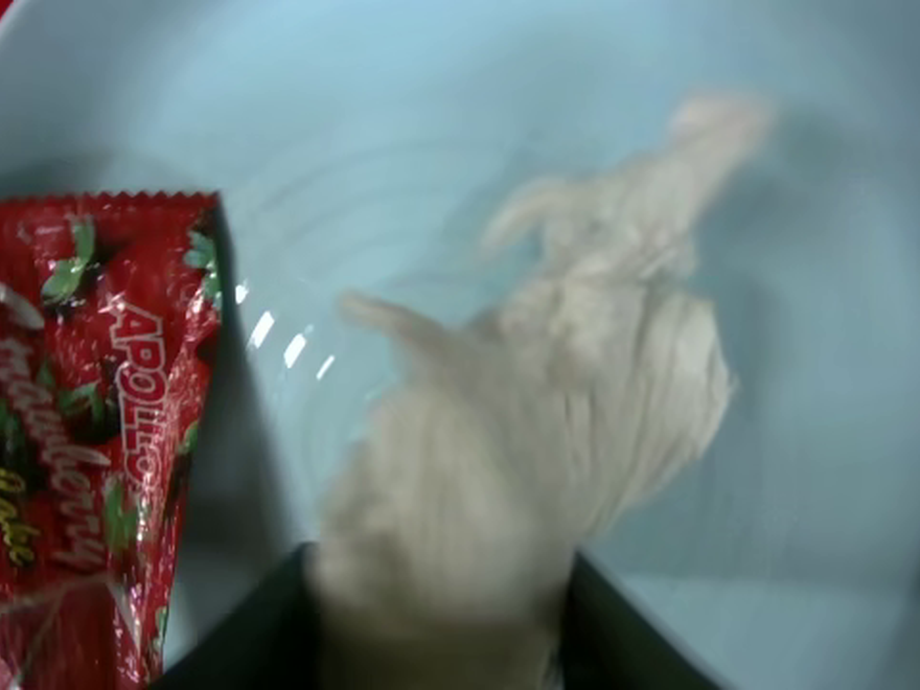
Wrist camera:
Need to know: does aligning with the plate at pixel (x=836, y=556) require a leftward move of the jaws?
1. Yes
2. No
2.
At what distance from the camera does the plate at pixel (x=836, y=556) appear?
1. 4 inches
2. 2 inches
1.
